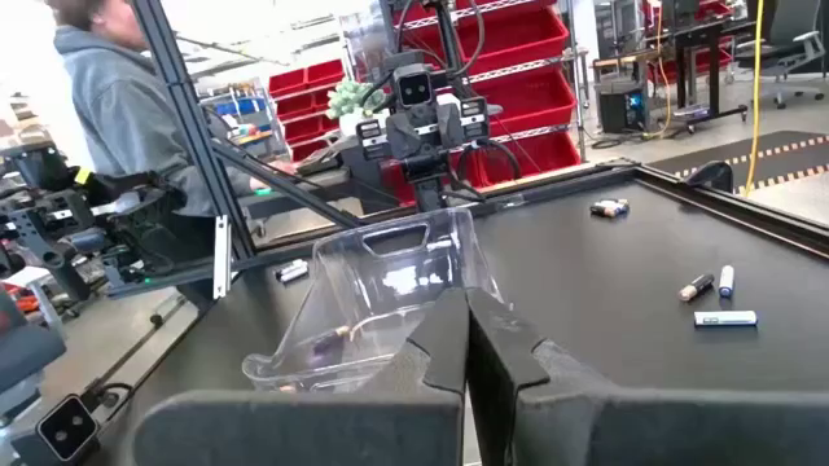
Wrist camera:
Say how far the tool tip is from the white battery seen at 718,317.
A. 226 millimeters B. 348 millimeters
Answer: B
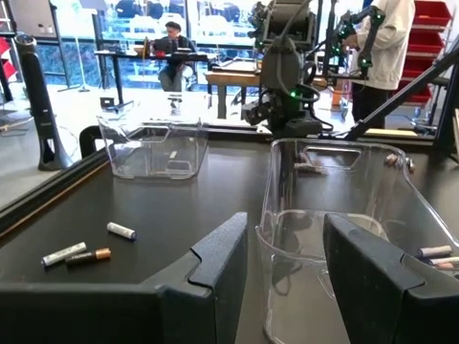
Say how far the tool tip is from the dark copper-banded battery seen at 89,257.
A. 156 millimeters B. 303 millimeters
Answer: B
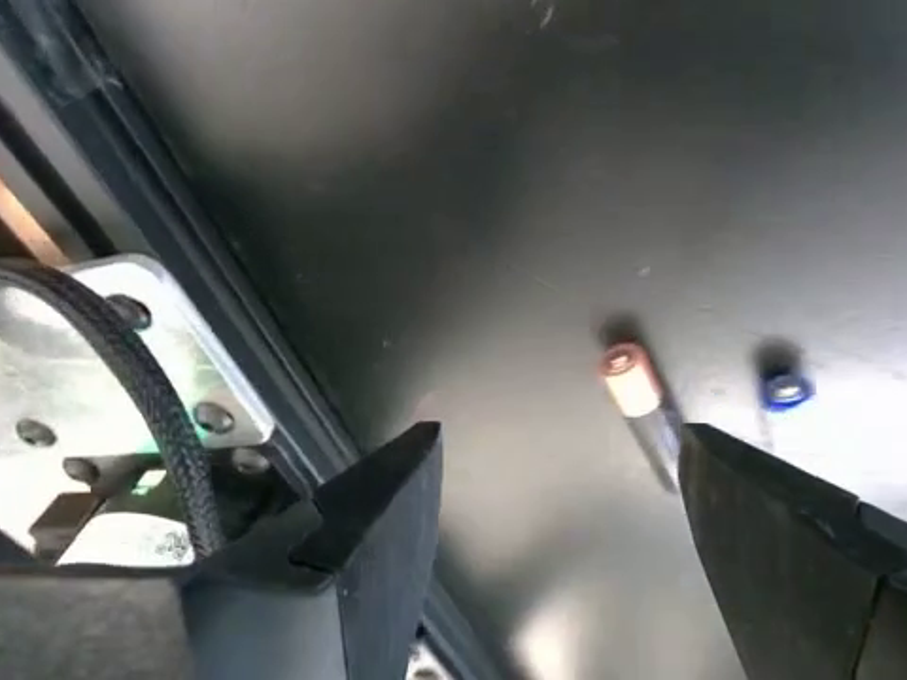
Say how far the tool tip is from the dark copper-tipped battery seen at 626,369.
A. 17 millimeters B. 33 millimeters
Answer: B
